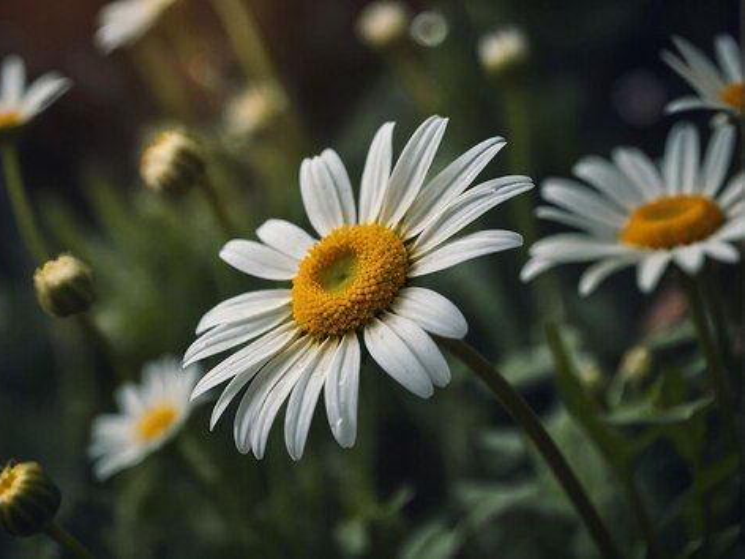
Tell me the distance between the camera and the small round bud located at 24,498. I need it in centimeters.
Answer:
around 26.9 centimetres
